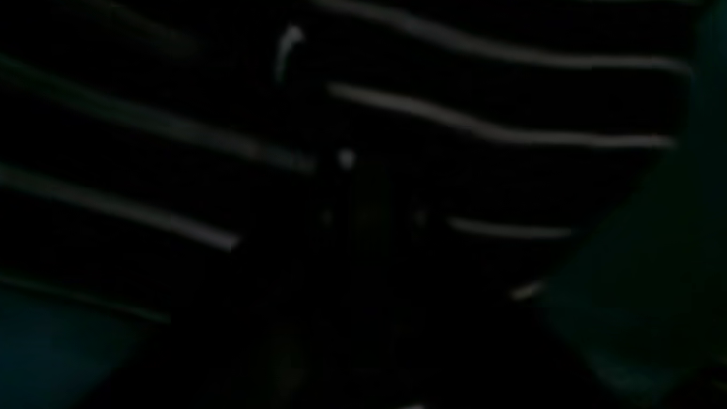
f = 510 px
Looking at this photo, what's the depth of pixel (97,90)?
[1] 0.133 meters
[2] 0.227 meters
[1] 0.133 meters

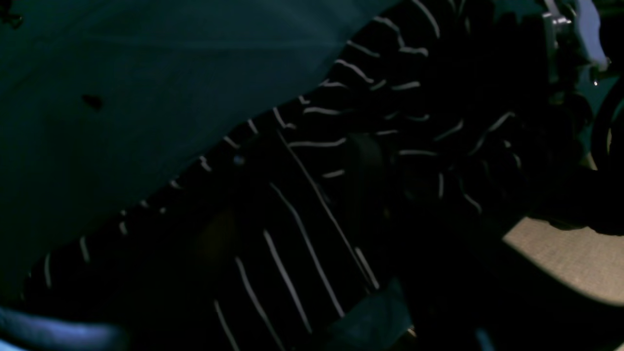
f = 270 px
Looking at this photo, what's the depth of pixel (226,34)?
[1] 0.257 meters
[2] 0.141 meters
[1] 0.257 meters

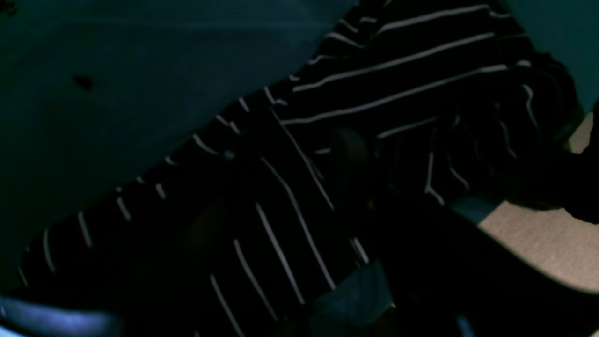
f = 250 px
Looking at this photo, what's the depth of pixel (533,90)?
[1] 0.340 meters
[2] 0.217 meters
[2] 0.217 meters

